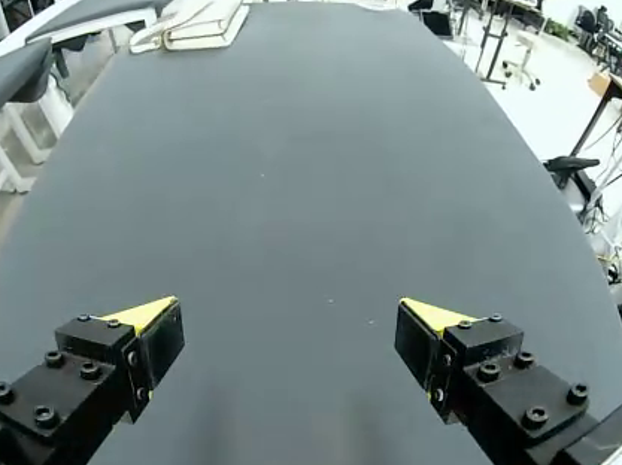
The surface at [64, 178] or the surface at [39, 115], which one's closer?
the surface at [64, 178]
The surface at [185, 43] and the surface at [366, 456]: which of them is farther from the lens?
the surface at [185, 43]
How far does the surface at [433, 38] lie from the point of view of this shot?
0.589 m
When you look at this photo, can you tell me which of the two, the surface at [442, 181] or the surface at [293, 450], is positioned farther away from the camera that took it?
the surface at [442, 181]
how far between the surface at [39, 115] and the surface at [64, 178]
2.167 m
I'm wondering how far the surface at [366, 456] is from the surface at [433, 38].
0.766 m
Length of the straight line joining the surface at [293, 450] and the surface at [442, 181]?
0.296 m
